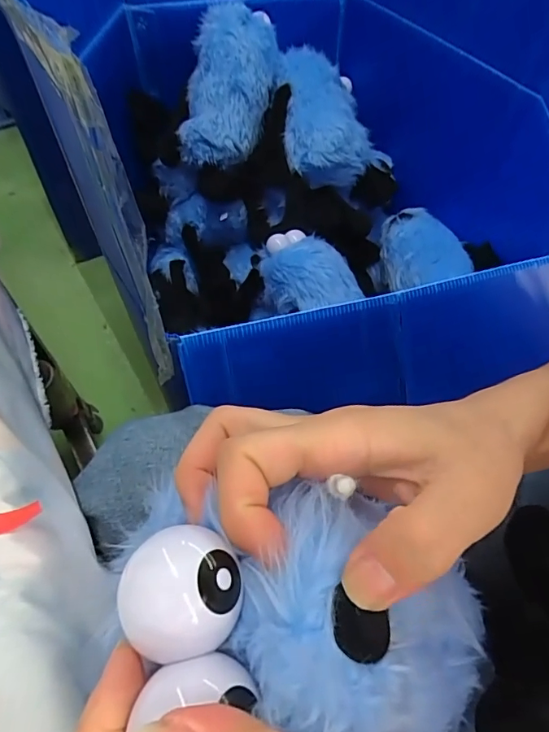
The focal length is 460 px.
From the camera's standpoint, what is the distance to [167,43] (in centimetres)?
69.8

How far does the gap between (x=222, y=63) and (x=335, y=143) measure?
0.220 metres

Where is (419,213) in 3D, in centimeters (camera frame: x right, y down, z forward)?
(24.3, -25.6, 76.0)

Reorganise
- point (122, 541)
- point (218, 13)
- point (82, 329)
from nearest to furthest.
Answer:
point (122, 541)
point (218, 13)
point (82, 329)

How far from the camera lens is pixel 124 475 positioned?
0.312m

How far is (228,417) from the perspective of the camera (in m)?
0.177

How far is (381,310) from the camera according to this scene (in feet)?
1.200

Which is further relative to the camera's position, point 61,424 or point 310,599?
point 61,424

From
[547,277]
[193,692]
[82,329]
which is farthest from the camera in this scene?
[82,329]

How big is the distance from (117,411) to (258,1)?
860mm

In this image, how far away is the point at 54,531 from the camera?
0.687 feet

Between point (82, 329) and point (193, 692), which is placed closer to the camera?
point (193, 692)

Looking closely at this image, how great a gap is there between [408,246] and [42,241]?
120.8 centimetres

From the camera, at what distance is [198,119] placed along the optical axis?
71.9 centimetres

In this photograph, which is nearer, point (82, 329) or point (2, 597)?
point (2, 597)

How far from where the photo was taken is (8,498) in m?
0.202

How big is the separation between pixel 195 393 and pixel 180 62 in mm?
621

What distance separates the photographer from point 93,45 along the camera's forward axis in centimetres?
67.0

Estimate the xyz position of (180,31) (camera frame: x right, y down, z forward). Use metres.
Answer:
(-0.146, -0.519, 0.700)

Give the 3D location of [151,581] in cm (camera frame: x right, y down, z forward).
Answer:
(-3.5, 6.1, 13.5)

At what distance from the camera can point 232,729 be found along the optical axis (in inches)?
4.24

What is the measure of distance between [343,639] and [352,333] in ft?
0.867

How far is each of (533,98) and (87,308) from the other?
4.398 ft
